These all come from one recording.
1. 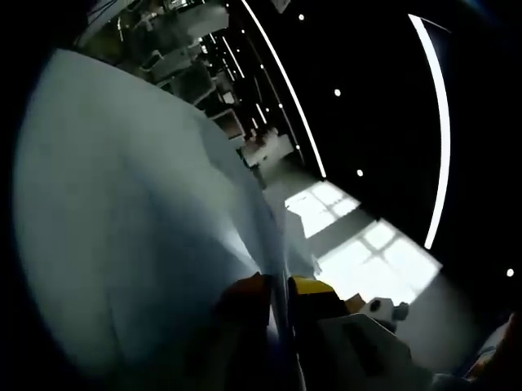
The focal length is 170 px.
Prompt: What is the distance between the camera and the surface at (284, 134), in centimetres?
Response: 600

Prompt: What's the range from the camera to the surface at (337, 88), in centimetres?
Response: 221

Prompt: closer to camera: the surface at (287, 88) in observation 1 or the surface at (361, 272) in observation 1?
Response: surface at (361, 272) in observation 1

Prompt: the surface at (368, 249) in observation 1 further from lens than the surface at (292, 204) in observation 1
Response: no

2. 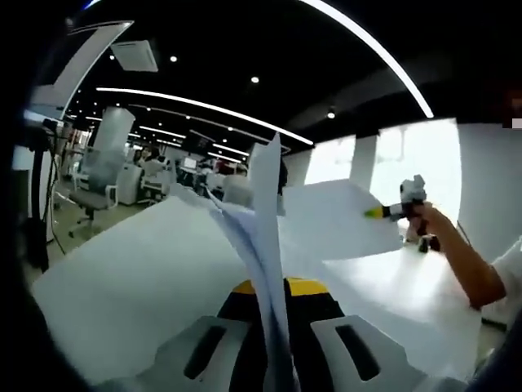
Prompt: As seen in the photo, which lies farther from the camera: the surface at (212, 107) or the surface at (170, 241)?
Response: surface at (212, 107)

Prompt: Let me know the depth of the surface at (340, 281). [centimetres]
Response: 27

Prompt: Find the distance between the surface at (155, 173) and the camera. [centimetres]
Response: 276

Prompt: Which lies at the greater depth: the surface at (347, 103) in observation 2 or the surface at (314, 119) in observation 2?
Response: surface at (314, 119) in observation 2

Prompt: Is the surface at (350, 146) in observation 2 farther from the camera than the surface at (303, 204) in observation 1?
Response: no

